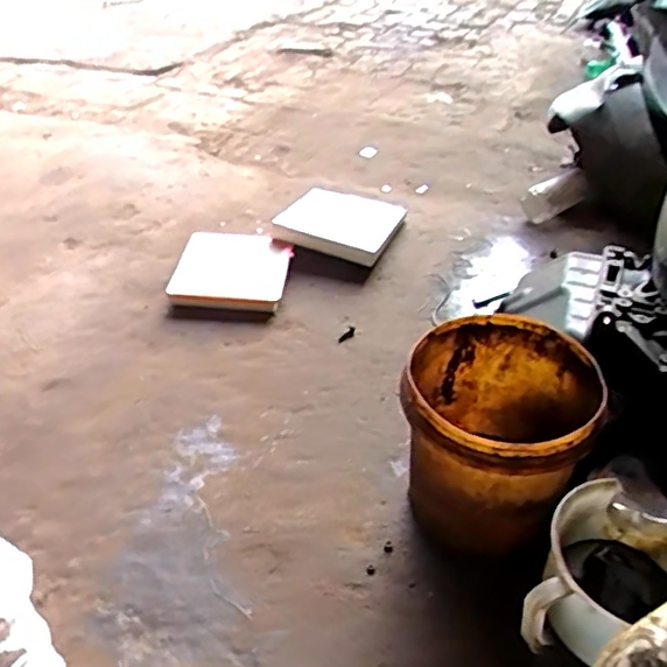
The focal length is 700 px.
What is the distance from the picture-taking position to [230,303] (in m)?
1.52

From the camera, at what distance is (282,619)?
37.64 inches

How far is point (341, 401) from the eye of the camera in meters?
1.29

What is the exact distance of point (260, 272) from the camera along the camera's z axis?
61.52 inches

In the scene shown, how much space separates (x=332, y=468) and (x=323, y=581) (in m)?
0.21

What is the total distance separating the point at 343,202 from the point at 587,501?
1243 mm

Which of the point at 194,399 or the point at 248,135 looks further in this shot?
the point at 248,135

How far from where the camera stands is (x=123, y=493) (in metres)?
1.15

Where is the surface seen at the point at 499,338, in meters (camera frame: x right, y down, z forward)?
(0.254, 0.008, 1.067)

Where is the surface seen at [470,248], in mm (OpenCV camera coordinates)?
(336, -208, 1712)

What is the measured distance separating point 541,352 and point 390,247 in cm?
71.4

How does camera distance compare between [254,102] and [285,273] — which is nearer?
[285,273]

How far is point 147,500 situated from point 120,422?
18.5 centimetres

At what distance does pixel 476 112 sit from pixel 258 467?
1.87 m

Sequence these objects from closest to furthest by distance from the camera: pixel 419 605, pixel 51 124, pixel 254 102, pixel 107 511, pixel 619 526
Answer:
pixel 619 526 < pixel 419 605 < pixel 107 511 < pixel 51 124 < pixel 254 102

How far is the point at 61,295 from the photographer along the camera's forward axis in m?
1.53

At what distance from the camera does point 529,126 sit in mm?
2394

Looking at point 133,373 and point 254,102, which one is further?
point 254,102

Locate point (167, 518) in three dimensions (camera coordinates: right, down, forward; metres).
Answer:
(-0.263, 0.292, 1.103)

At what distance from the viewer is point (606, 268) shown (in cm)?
127.0

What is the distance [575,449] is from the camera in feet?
2.79

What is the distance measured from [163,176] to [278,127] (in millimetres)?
526

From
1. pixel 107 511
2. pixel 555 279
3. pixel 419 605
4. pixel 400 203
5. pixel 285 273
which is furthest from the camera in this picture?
pixel 400 203
